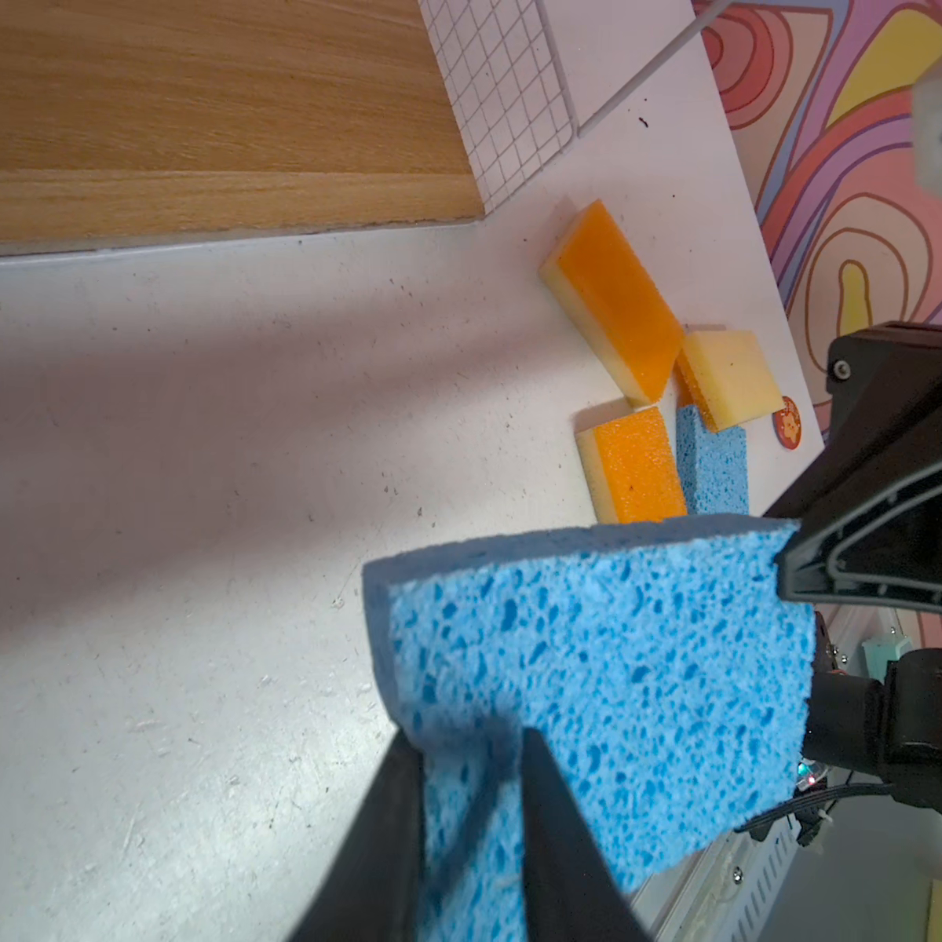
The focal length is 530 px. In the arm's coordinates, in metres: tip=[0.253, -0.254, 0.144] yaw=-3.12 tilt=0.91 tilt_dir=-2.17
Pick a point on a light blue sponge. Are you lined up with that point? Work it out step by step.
Light blue sponge: at (626, 639)
Where the gripper would land, going straight down: (462, 767)
Error right in the picture ≈ 0.027 m
Error up in the picture ≈ 0.020 m
Picture right, in the arm's axes = (cos(yaw), sin(yaw)) = (cos(-3.12), sin(-3.12)) = (-1.000, -0.022)
Picture up, in the arm's axes = (-sin(yaw), cos(yaw)) = (0.022, -1.000)
Move = error right × picture right + error up × picture up = 0.027 × (-1.000, -0.022) + 0.020 × (0.022, -1.000) = (-0.027, -0.021) m
Target = tip + move = (0.253, -0.254) + (-0.027, -0.021) = (0.226, -0.275) m
Distance to move = √((-0.027)² + (-0.021)²) = 0.034 m
Lined up (within 0.02 m)? 0.034 ≥ 0.02, so no
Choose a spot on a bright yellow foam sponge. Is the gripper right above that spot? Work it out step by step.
Bright yellow foam sponge: at (721, 364)
Where the gripper would land, going straight down: (462, 767)
Error right in the picture ≈ 0.313 m
Error up in the picture ≈ 0.185 m
Picture right, in the arm's axes = (cos(yaw), sin(yaw)) = (cos(-3.12), sin(-3.12)) = (-1.000, -0.022)
Picture up, in the arm's axes = (-sin(yaw), cos(yaw)) = (0.022, -1.000)
Move = error right × picture right + error up × picture up = 0.313 × (-1.000, -0.022) + 0.185 × (0.022, -1.000) = (-0.309, -0.192) m
Target = tip + move = (0.253, -0.254) + (-0.309, -0.192) = (-0.056, -0.446) m
Distance to move = √((-0.309)² + (-0.192)²) = 0.364 m
Lined up (within 0.02 m)? 0.364 ≥ 0.02, so no
